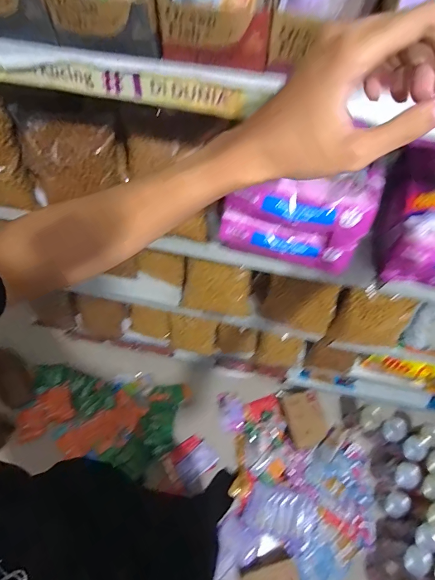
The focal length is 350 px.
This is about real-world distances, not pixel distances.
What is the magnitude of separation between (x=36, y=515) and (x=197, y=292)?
19.56 inches

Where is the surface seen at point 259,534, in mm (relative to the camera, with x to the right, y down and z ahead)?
(136, 789, 1134)

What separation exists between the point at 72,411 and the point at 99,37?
1251 mm

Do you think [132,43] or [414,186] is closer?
[132,43]

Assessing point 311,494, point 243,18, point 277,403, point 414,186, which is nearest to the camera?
point 243,18

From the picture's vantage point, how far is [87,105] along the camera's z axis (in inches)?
19.60

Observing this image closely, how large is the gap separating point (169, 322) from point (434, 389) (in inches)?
30.59

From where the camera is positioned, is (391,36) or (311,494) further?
(311,494)

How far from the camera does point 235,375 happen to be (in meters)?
1.309

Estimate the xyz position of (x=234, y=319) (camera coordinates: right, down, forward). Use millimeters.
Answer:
(41, 74, 869)

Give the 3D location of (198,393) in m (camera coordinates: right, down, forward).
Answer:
(-0.074, 0.398, 1.342)

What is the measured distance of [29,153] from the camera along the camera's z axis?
20.96 inches

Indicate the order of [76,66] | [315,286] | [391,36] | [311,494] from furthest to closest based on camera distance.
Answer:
[311,494]
[315,286]
[76,66]
[391,36]

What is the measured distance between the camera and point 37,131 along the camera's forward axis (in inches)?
20.35

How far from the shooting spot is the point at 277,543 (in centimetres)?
113.1

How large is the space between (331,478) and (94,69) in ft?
4.215

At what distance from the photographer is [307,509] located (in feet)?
3.762

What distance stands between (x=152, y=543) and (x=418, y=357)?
67.1cm

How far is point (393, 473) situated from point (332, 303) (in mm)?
743

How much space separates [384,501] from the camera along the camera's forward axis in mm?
1171

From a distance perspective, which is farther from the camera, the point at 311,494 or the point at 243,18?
the point at 311,494

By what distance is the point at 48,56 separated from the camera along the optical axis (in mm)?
349

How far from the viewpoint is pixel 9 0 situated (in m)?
0.326
